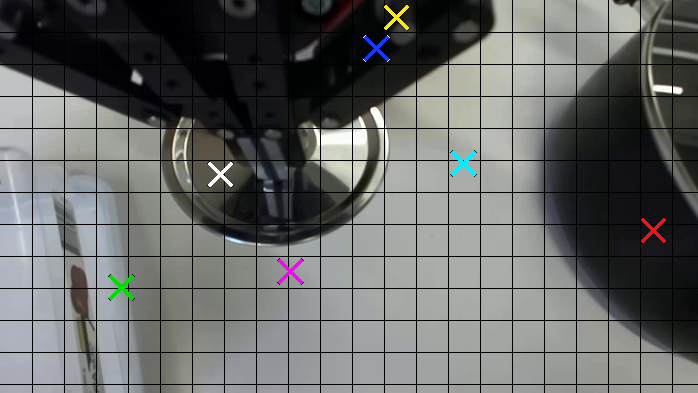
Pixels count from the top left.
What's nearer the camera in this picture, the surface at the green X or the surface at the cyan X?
the surface at the green X
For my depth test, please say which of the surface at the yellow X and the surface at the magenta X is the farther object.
the surface at the magenta X
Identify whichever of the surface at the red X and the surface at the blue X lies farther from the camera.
the surface at the red X
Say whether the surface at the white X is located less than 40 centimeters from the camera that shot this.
yes
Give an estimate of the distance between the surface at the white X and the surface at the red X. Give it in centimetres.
22.9 centimeters
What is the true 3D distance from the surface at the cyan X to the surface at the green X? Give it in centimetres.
24.3 centimeters
